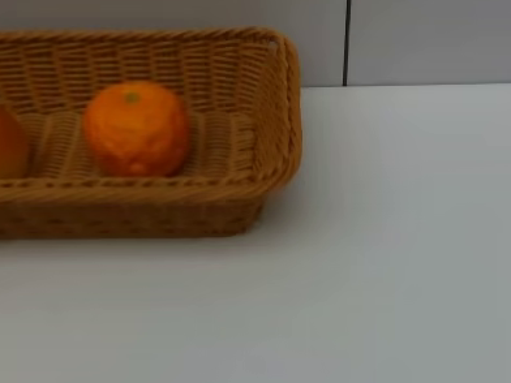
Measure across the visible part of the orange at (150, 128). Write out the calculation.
True size ≈ 7.3 cm
Opposite edges: (84, 130), (188, 127)
Apparent size = √((188 - 84)² + (130 - 127)²) = 104 px
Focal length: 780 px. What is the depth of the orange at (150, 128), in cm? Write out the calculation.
Distance from the camera = focal length × true size / apparent size = 780 × 7.3 / 104 = 54.8 cm
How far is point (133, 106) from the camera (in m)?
0.551
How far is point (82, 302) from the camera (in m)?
0.516
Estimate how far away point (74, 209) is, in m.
0.513
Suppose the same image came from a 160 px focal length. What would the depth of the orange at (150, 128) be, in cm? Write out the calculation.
Distance from the camera = focal length × true size / apparent size = 160 × 7.3 / 104 = 11.2 cm
